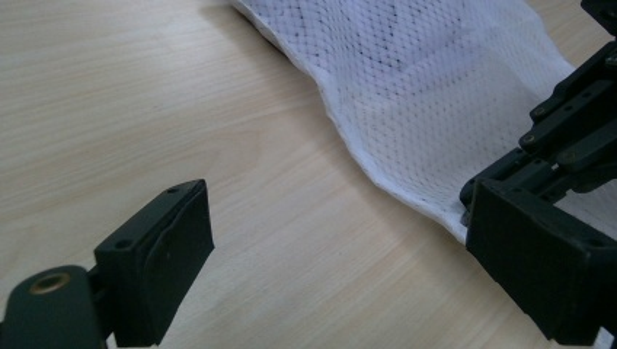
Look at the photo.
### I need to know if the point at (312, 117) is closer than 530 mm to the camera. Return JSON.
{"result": true}

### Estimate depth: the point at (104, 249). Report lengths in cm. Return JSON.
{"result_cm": 6.1}

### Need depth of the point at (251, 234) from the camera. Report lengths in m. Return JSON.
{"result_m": 0.170}

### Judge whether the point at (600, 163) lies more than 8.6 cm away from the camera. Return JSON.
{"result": true}

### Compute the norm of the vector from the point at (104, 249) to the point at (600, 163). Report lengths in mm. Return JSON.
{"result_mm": 188}

